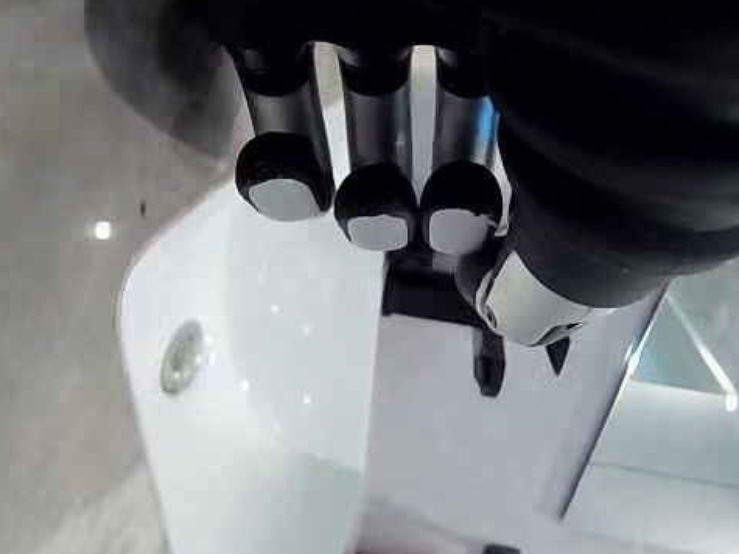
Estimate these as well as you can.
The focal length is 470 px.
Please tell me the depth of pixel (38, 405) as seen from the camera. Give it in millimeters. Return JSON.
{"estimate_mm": 114}
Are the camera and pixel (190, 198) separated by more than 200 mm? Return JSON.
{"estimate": false}
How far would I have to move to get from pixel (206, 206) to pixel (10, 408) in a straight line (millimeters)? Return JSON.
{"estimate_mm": 81}
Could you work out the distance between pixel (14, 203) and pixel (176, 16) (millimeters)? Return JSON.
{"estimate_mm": 58}
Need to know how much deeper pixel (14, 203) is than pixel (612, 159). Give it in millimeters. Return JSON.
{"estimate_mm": 37}
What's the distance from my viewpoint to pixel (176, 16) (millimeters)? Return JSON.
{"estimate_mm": 119}
